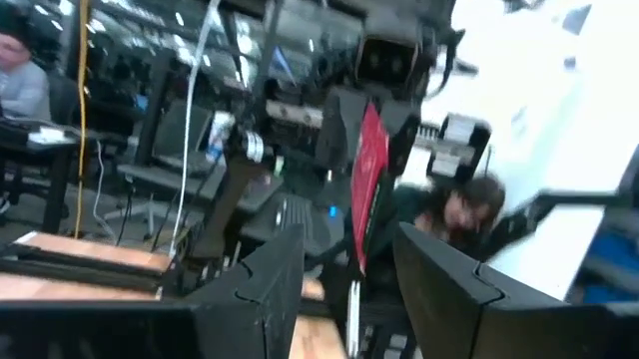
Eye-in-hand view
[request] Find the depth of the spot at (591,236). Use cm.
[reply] 262.6 cm
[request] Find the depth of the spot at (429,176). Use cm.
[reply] 27.7 cm
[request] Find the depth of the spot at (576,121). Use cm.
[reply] 259.8 cm
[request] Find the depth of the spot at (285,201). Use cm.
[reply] 137.0 cm
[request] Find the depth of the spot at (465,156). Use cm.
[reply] 26.4 cm
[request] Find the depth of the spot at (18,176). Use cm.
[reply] 233.7 cm
